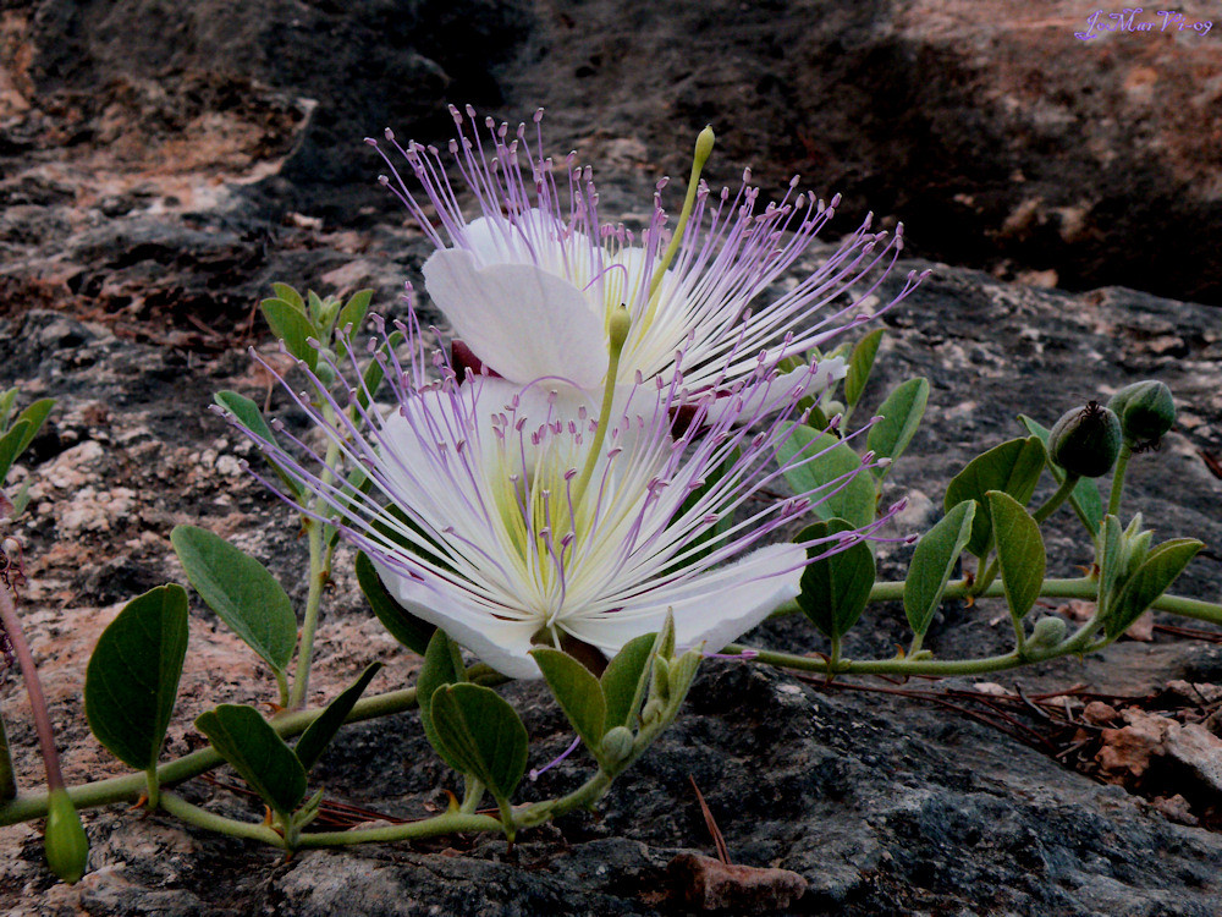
**Which is nearer to the camera, would you say: the caper plant stem at (314, 578) or the leaf at (138, 675)?
[1] the caper plant stem
[2] the leaf**
2

**For a two-finger grasp, how wide is the caper plant stem at (314, 578)?**
0.002 m

**What's the physical length of the leaf at (138, 675)?**
0.017 m

